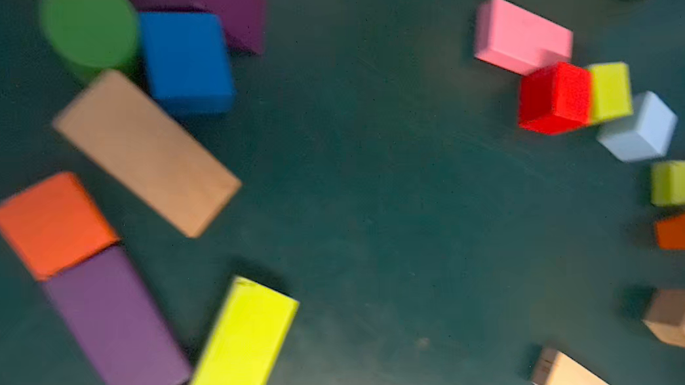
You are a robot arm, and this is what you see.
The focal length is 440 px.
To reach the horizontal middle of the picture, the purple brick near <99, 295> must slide right.
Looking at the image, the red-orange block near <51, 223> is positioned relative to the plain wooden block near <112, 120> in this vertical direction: down.
